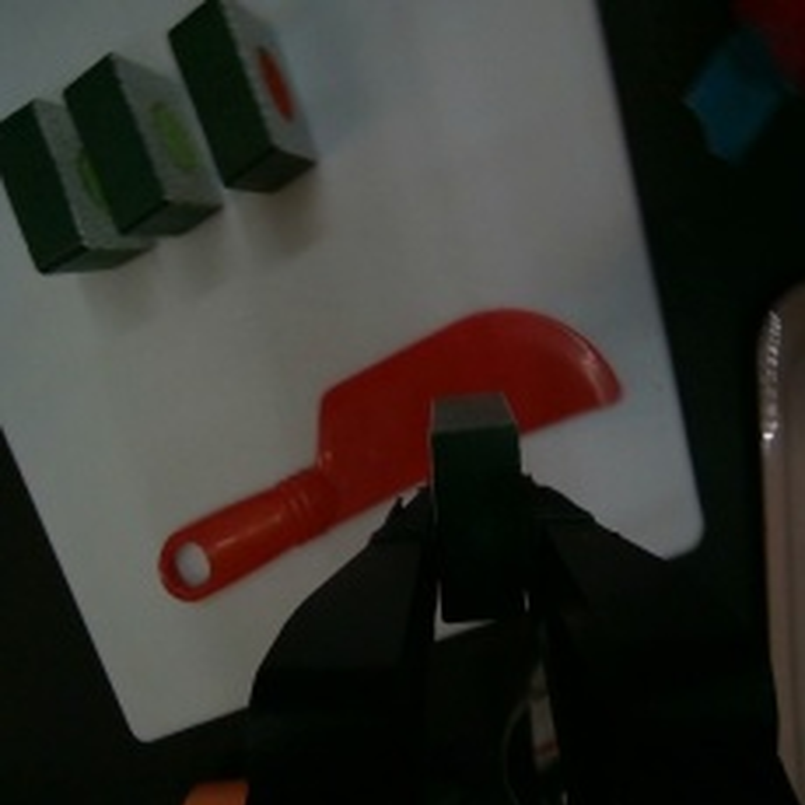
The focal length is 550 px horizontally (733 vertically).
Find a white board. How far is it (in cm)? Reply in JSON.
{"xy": [474, 155], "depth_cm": 20.6}
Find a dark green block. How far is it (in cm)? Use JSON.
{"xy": [232, 64], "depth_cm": 18.3}
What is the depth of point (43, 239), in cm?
20.1
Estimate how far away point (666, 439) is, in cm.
21.8
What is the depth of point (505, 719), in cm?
25.2
